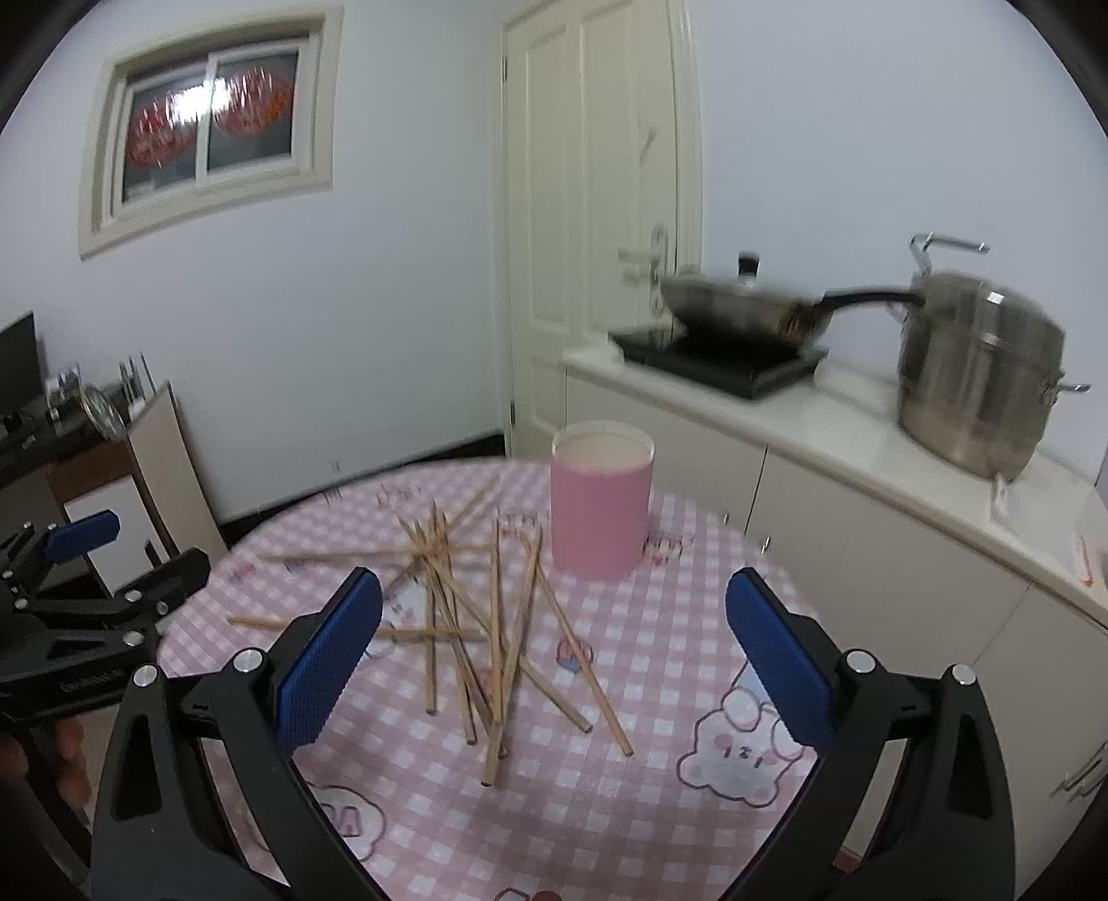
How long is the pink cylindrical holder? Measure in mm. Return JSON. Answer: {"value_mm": 132}
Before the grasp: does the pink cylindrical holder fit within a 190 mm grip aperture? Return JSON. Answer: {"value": true}
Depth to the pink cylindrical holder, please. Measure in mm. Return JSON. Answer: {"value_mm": 328}
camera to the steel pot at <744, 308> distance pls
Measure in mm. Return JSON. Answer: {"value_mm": 548}
